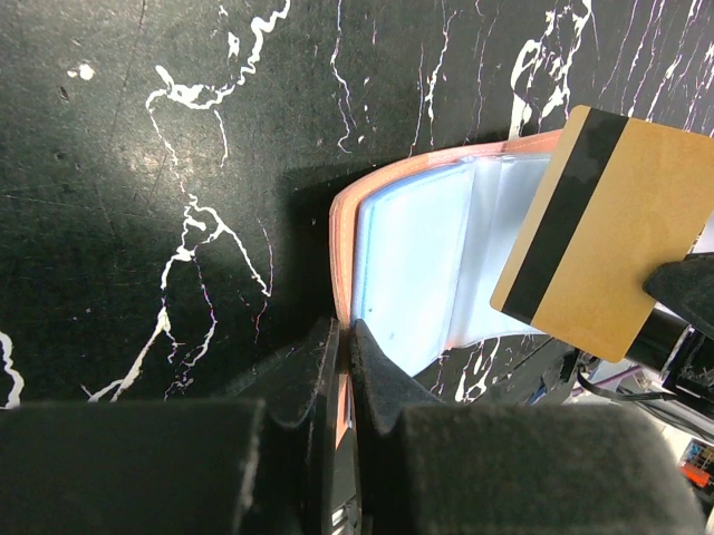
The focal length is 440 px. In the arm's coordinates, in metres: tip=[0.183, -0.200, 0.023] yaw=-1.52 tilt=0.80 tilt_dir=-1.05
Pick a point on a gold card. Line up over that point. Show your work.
Gold card: at (608, 240)
Where the gripper would land: (323, 312)
Gap right in the image ≈ 0.082 m
Gap up in the image ≈ 0.023 m
Image right, in the arm's axes = (cos(yaw), sin(yaw)) = (cos(-1.52), sin(-1.52)) = (0.051, -0.999)
Image up, in the arm's axes = (-sin(yaw), cos(yaw)) = (0.999, 0.051)
Move = gap right × image right + gap up × image up = 0.082 × (0.051, -0.999) + 0.023 × (0.999, 0.051) = (0.027, -0.081) m
New position = tip + move = (0.183, -0.200) + (0.027, -0.081) = (0.210, -0.281) m
Length of the move = √(0.027² + (-0.081)²) = 0.085 m
Already lined up (within 0.02 m)? 0.085 ≥ 0.02, so no
